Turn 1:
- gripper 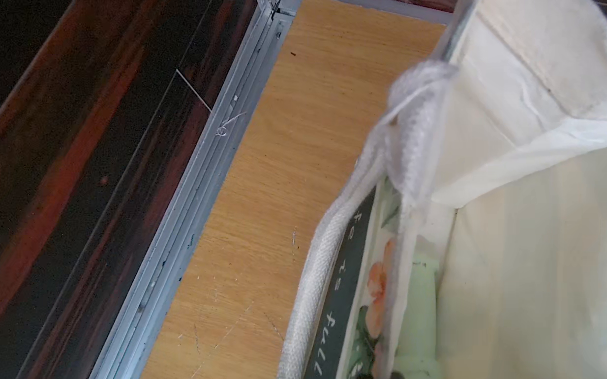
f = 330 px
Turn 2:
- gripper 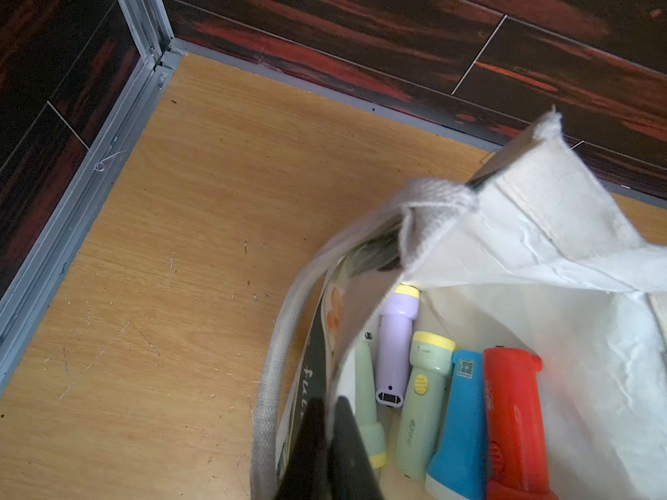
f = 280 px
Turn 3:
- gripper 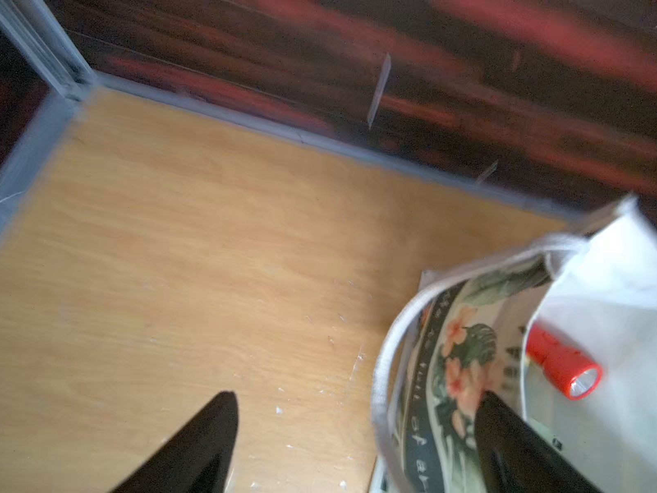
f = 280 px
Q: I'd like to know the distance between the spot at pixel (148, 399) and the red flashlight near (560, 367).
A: Around 17.7 in, point to point.
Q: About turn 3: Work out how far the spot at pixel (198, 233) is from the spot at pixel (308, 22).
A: Somewhere around 10.8 in.
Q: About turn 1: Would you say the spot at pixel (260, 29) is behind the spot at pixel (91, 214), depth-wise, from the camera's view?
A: Yes
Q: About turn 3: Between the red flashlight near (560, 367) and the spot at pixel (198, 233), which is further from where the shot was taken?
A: Farther: the spot at pixel (198, 233)
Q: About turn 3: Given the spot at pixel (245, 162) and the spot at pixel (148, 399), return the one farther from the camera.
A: The more distant is the spot at pixel (245, 162).
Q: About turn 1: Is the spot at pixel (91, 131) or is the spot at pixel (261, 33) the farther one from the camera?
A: The spot at pixel (261, 33), it's more distant.
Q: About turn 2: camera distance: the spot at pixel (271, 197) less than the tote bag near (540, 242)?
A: No
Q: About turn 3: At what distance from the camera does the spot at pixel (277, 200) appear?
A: Close to 16.6 in.
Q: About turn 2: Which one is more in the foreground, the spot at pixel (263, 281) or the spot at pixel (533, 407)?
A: The spot at pixel (533, 407) is closer to the camera.
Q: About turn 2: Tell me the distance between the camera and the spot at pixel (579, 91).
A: The spot at pixel (579, 91) sits about 15.4 in away.
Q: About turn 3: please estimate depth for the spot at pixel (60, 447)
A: I'd estimate 11.7 in.
